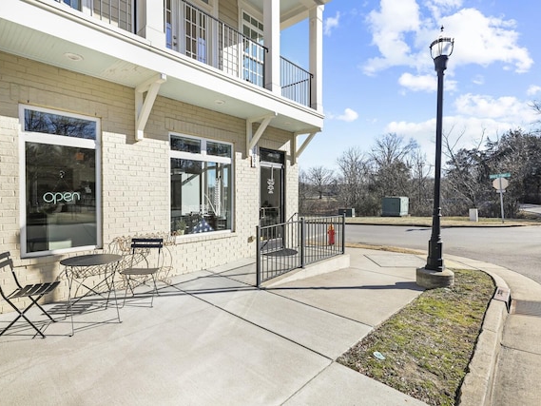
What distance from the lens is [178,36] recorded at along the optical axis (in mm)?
6398

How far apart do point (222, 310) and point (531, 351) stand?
12.4 ft

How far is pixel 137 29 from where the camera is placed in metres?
4.60

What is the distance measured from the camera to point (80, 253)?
4.62 metres

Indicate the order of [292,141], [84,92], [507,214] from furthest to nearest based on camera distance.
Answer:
1. [507,214]
2. [292,141]
3. [84,92]

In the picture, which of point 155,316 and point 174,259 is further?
point 174,259

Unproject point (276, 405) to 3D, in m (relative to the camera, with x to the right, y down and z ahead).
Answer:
(0.04, 1.57, 2.27)

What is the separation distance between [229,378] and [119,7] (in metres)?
6.14

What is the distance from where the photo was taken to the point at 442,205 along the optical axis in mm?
26134

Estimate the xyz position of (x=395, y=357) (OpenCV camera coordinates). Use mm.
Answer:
(1256, 1553, 2948)

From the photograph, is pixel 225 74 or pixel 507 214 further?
pixel 507 214

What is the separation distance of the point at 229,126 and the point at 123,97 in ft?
7.77

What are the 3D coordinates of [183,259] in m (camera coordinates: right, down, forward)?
(-1.73, 1.13, 5.93)

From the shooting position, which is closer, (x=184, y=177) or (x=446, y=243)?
(x=184, y=177)

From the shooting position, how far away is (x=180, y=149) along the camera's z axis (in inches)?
238

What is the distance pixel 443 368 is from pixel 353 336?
0.91 meters

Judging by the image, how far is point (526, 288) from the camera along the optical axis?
562 cm

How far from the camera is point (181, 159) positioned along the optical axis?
6.07 m

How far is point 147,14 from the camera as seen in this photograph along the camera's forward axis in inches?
179

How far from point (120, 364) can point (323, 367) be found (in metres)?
1.91

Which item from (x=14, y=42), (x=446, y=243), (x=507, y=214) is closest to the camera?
(x=14, y=42)

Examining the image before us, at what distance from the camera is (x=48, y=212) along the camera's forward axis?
4.46 m

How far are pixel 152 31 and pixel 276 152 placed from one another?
4545 mm
